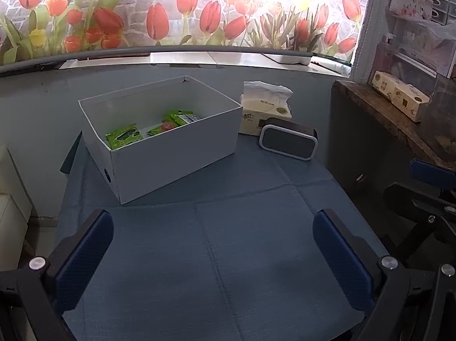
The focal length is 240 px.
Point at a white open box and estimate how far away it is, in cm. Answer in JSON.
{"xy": [176, 154], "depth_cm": 43.1}
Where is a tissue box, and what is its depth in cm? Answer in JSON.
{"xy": [263, 114], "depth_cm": 59.4}
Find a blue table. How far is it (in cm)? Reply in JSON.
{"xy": [211, 261], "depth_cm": 33.2}
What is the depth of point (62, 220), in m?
0.343
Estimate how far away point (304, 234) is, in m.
0.388
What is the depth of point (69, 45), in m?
0.518
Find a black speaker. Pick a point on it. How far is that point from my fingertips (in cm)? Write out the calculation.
Where the fingertips would meet: pixel (215, 203), depth ≈ 13.1 cm
Black speaker: pixel (288, 137), depth ≈ 55.2 cm
Forward = object depth - fingertip depth = 55.2 - 13.1 = 42.1 cm
Right of the fingertips ≈ 17.0 cm
Down from the fingertips ≈ -4.2 cm
Total distance = √(forward² + right² + down²) = √(42.1² + 17.0² + (-4.2)²) = 45.6 cm
